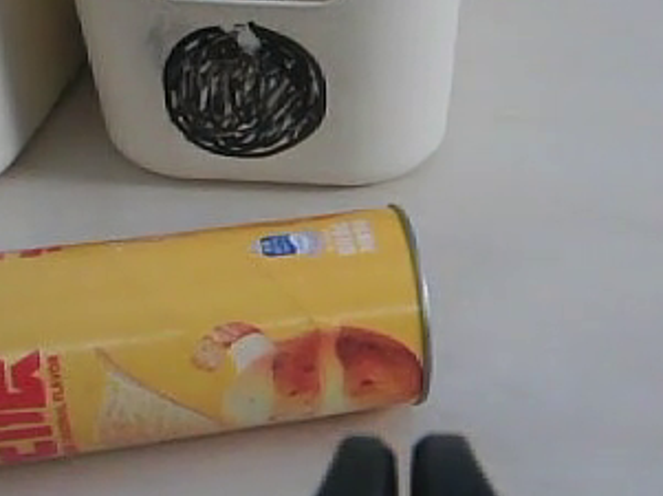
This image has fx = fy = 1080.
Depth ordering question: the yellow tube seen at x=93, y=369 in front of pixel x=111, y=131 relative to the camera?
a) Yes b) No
a)
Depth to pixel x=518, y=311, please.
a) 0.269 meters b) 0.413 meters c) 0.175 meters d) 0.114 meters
b)
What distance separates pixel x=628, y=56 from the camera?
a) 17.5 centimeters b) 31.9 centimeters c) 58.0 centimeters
c)
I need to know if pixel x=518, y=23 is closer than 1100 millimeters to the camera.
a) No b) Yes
b)
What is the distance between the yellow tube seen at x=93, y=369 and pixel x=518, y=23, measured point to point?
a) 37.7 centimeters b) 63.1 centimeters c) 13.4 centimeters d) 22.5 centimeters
a)
